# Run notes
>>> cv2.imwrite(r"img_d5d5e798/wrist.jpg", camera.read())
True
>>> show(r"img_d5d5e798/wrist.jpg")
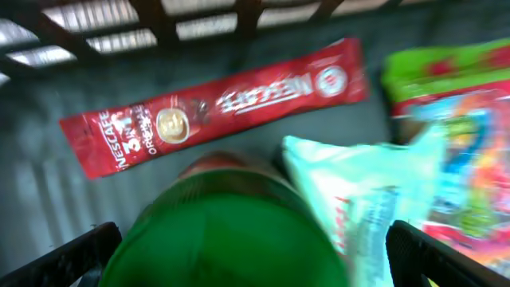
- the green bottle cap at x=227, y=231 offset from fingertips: left by 0.6 centimeters, up by 2.8 centimeters, back by 2.6 centimeters
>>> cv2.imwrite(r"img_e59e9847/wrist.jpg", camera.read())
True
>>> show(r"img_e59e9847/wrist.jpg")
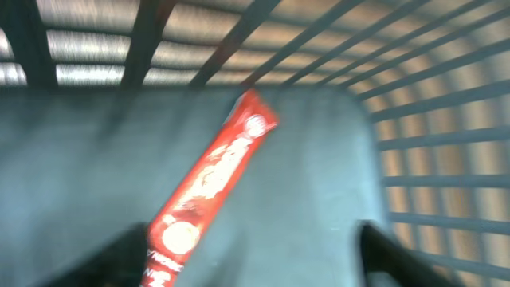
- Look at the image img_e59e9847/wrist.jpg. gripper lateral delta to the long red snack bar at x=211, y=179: left by 2.9 centimeters
